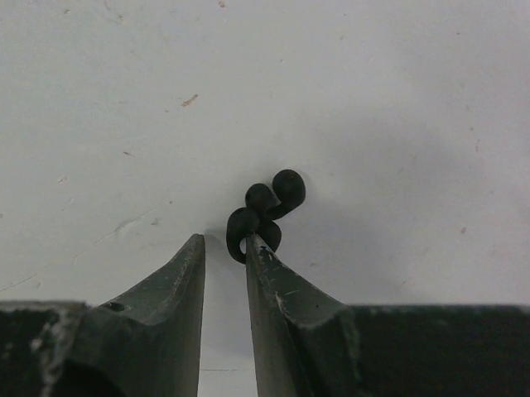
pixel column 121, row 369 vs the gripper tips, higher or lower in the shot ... lower
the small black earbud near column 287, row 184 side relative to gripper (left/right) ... right
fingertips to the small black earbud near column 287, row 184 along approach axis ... 0.025 m
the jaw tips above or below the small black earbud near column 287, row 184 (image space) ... below
